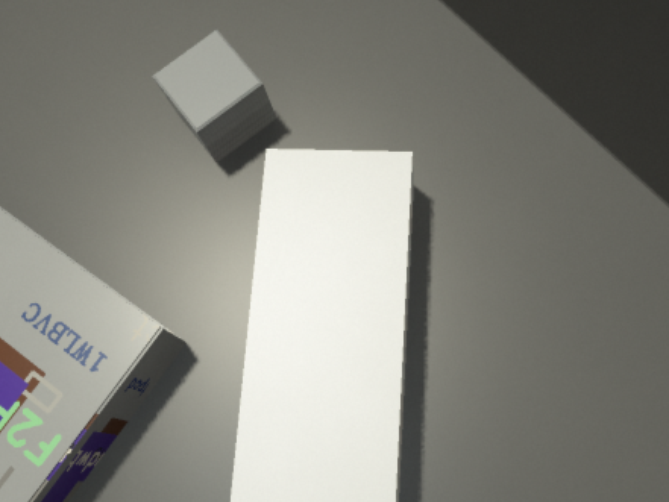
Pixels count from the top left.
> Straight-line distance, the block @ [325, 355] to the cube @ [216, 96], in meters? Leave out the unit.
0.107
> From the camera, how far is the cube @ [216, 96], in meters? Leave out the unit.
0.294
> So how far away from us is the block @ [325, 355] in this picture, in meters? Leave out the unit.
0.260
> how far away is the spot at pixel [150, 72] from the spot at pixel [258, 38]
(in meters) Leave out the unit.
0.048
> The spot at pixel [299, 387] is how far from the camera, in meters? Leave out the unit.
0.258
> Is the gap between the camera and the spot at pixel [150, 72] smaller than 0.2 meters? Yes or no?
no
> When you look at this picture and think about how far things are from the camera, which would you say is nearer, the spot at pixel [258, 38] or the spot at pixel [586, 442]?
spot at pixel [586, 442]
